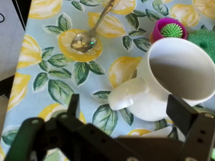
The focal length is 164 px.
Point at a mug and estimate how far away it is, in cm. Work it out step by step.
Pixel: (146, 107)
Edges: (140, 119), (201, 48)
Span in the image = √((201 − 140)² + (119 − 48)²) = 94 px
Physical span ≈ 12.0 cm
Depth = focal length × physical span / span in the image = 164 × 12.0 / 94 = 20.9 cm
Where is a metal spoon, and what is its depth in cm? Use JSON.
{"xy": [85, 41], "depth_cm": 27.4}
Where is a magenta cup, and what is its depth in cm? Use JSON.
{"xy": [157, 31], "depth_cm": 29.2}
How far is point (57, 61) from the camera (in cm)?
27.3
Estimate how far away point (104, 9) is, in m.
0.341
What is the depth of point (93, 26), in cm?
31.8
